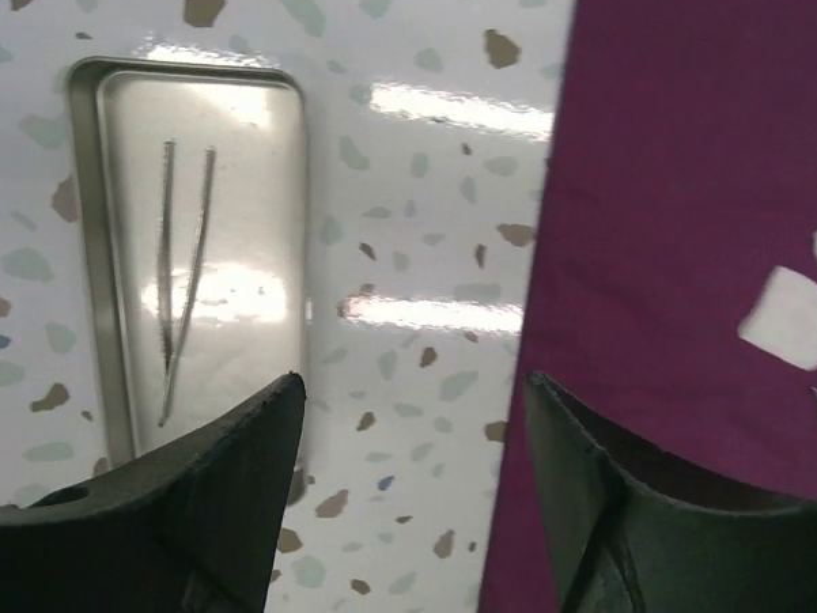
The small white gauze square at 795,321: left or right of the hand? Right
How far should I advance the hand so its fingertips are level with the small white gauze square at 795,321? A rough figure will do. Approximately 118 mm
